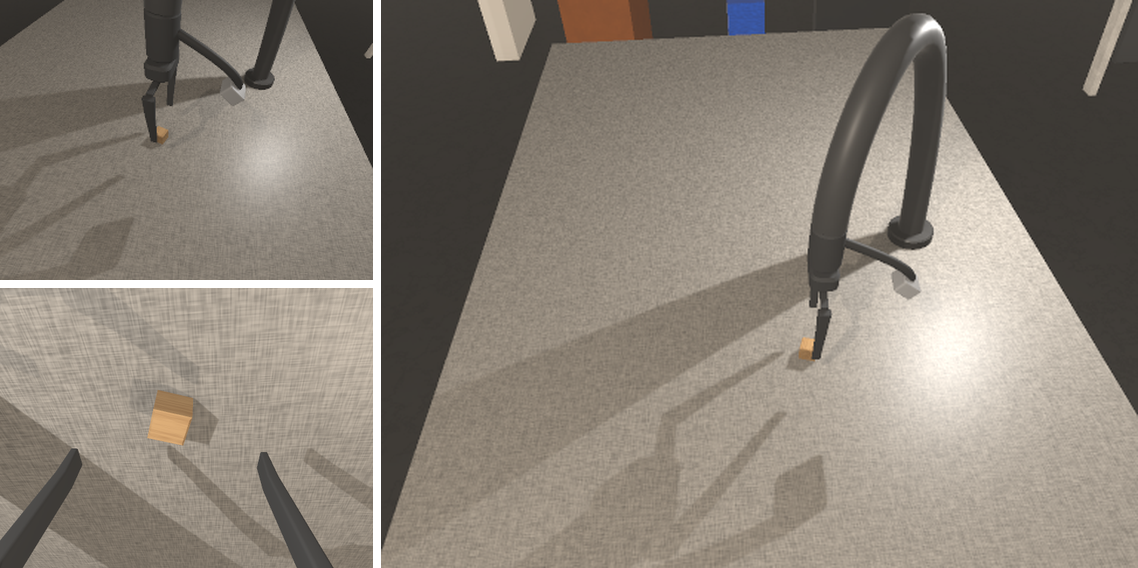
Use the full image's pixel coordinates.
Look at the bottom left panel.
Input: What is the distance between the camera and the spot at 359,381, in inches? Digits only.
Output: 7.6
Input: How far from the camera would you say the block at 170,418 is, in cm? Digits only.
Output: 18.6
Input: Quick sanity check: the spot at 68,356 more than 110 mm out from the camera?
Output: yes
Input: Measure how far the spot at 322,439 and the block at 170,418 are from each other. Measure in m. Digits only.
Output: 0.131
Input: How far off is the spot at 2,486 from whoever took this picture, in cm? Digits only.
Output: 28.6
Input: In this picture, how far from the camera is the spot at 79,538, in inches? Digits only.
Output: 13.7
